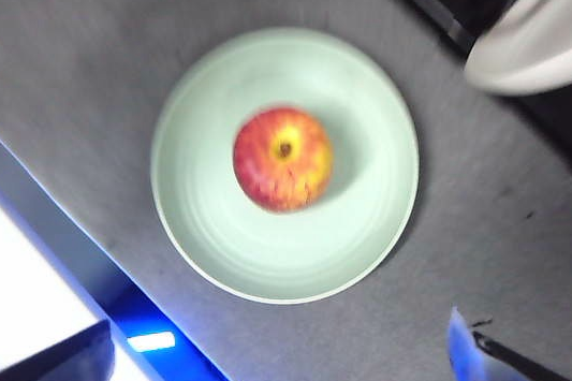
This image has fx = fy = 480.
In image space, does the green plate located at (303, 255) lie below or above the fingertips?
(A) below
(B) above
(B)
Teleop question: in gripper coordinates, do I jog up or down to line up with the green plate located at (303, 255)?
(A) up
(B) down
(B)
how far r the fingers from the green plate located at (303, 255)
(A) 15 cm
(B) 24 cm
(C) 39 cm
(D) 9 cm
(B)
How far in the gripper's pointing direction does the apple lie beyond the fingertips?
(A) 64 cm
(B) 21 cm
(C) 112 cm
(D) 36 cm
(B)
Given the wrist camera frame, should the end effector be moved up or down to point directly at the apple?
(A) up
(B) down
(A)
